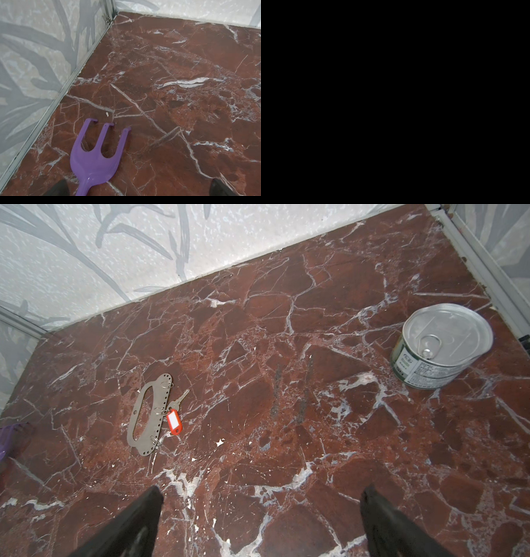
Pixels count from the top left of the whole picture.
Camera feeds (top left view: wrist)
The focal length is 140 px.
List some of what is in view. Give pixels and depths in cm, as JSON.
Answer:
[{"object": "purple toy rake", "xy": [94, 162], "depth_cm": 19.6}]

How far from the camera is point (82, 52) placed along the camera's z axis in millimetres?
403

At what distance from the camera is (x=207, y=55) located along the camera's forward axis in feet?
0.975

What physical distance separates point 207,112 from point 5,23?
344 millimetres

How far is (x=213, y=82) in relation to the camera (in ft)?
0.859

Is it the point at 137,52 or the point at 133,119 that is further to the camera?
the point at 137,52

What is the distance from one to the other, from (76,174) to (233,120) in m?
0.247

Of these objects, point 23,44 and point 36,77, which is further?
point 36,77

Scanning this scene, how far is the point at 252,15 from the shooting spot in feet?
1.119

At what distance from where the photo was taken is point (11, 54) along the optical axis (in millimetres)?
253

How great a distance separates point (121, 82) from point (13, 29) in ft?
0.628

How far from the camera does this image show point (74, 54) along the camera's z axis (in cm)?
38.0

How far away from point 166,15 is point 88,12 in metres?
0.208

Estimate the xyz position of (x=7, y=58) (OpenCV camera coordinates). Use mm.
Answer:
(-198, -58, 249)

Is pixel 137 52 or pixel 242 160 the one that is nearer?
pixel 242 160

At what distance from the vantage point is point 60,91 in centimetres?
35.5

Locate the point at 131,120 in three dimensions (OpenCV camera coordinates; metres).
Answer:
(0.003, 0.036, 0.242)

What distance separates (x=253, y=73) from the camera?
261 mm
